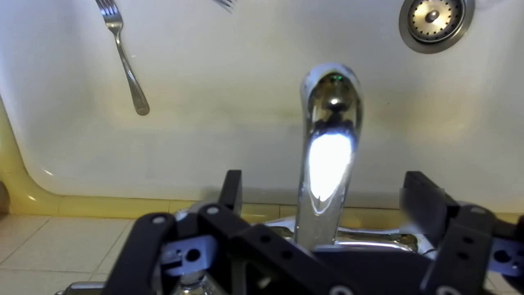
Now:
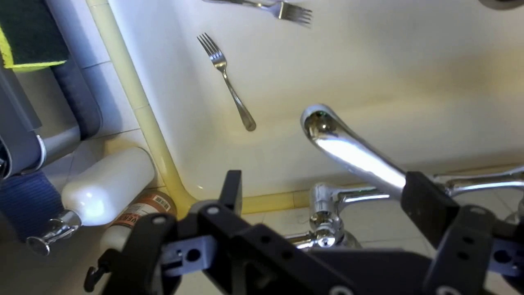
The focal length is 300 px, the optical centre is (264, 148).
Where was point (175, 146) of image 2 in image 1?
[20, 115]
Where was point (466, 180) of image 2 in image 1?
[345, 234]
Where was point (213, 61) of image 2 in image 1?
[105, 18]
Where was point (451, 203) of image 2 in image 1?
on the gripper
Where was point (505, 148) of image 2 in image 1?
[392, 192]
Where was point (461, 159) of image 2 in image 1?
[351, 195]
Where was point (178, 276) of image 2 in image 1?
on the gripper
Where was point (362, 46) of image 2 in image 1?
[283, 51]
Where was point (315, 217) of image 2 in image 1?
hidden
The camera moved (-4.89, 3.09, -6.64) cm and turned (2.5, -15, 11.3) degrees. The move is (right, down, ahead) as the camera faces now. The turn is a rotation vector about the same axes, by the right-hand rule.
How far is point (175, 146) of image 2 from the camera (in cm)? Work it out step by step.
In image 1: (20, 115)
Lens distortion: small
Without the rotation = (20, 115) rotated by (-2.5, 15, -11.3) degrees = (129, 166)
Disparity in x = 129 - 175 = -46 px
Pixels from centre = 129 - 264 = -135 px
Depth = (focal length * move right - pixels from centre * move ahead) / disparity = (300 * (-4.89) - (-135) * (-6.64)) / (-46) = (-1467 - 896.4) / (-46) = -2363.4 / (-46) = 51.4 cm
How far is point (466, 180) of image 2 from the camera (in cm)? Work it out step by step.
In image 1: (345, 234)
Lens distortion: small
Without the rotation = (345, 234) rotated by (-2.5, 15, -11.3) degrees = (459, 232)
Disparity in y = 232 - 180 = 52 px
Pixels from centre = 232 - 148 = 84 px
Depth = (focal length * move down - pixels from centre * move ahead) / disparity = (300 * 3.09 - 84 * (-6.64)) / 52 = (927 - (-557.76)) / 52 = 1484.76 / 52 = 28.6 cm
